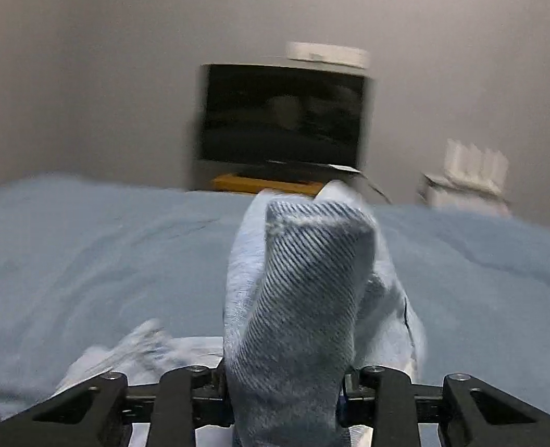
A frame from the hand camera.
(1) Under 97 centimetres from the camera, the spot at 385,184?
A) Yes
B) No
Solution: B
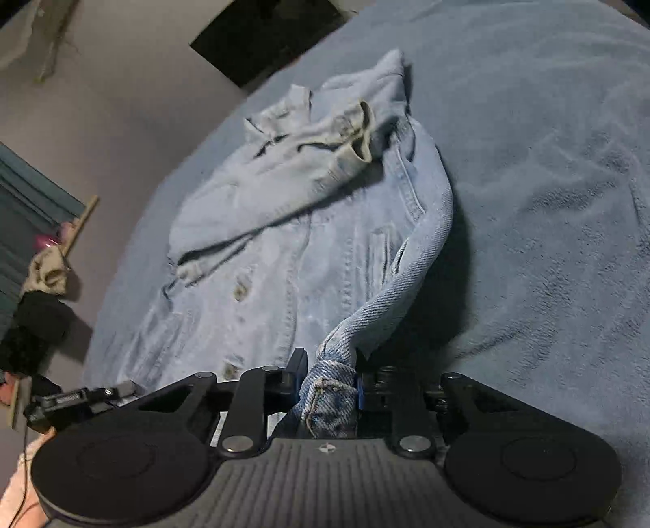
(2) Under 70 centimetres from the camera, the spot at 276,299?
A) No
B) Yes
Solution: B
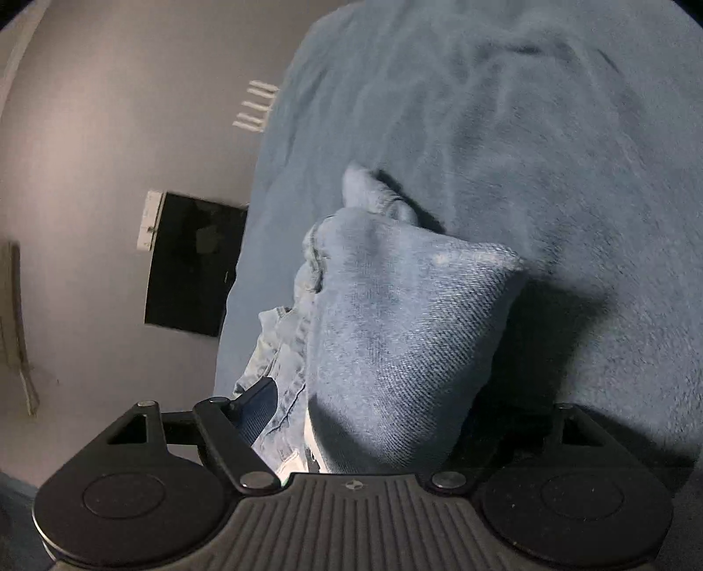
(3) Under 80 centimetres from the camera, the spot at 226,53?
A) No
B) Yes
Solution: A
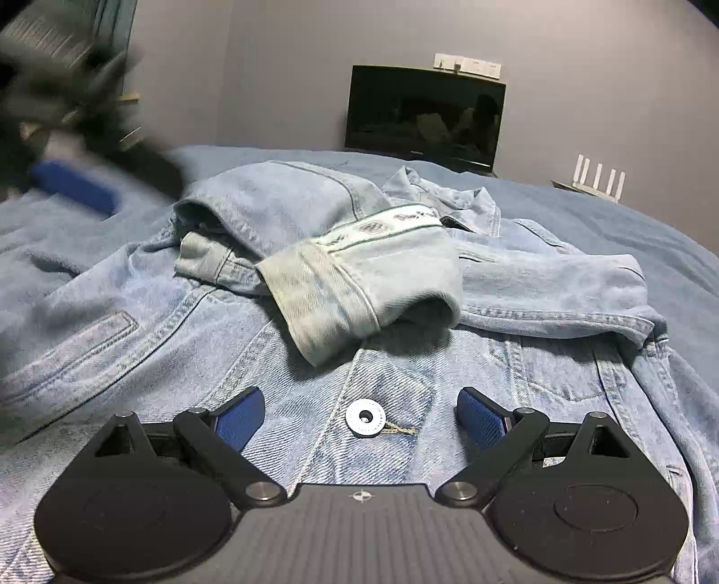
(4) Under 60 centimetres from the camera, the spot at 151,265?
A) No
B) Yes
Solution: B
